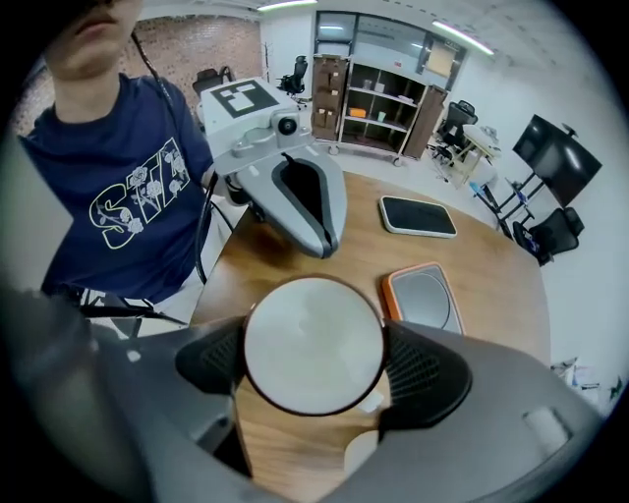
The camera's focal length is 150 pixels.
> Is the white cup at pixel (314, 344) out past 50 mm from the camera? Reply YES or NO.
YES
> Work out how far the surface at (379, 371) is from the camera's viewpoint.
6.0 cm
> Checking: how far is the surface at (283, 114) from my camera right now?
10.4 cm
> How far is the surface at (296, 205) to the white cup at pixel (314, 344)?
9.5 cm
